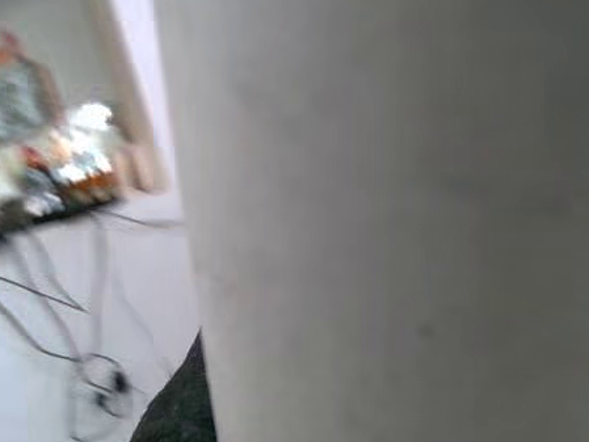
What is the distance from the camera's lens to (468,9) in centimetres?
4.0

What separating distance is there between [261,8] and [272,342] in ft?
0.102

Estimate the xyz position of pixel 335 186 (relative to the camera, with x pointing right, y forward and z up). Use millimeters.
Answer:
(4, 46, 3)

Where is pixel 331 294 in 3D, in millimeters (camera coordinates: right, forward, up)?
(3, 49, -7)

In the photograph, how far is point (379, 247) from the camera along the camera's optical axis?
46 millimetres

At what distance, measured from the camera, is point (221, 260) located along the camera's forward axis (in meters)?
0.056

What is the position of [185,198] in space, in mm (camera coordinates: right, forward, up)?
(-12, 60, 2)

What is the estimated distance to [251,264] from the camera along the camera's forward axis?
53mm

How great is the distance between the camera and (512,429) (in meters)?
0.049

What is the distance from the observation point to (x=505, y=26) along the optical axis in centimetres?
4.0

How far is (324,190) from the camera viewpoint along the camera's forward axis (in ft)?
0.152

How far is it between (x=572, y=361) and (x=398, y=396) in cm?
1.6

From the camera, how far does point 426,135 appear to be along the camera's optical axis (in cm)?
4.3

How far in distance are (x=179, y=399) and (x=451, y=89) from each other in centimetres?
5.4

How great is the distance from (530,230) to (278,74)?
0.025m

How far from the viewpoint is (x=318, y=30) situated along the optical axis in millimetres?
43
